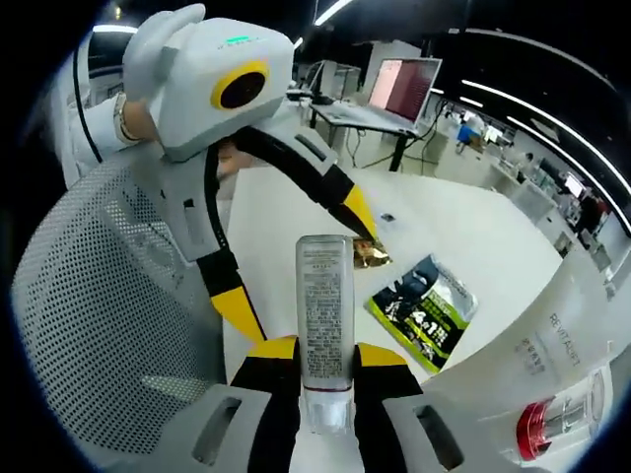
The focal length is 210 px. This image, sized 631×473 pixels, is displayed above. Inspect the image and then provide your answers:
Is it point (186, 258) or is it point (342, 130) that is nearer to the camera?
point (186, 258)

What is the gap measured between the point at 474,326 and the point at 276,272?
27.5 centimetres

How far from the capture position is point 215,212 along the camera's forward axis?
0.349 feet

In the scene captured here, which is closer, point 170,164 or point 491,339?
point 170,164

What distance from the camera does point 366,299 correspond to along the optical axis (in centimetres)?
23.5

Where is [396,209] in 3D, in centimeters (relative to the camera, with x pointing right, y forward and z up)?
(13.7, 39.8, 7.4)

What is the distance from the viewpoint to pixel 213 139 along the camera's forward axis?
9.0cm

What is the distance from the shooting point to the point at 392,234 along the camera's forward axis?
33.6 centimetres

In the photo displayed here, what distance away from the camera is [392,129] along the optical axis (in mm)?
479

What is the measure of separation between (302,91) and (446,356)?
4.987 ft

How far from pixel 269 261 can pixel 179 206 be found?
0.541 feet

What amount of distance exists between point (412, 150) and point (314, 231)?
3.467 meters

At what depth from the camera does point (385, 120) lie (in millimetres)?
527

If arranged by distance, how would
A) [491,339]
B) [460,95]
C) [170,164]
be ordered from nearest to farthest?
[170,164] → [491,339] → [460,95]

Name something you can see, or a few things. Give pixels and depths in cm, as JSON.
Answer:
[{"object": "table", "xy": [454, 236], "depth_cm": 36.9}]

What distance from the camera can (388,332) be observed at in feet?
0.674

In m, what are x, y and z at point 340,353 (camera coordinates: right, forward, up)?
(0.006, 0.094, -0.053)

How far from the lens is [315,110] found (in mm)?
549
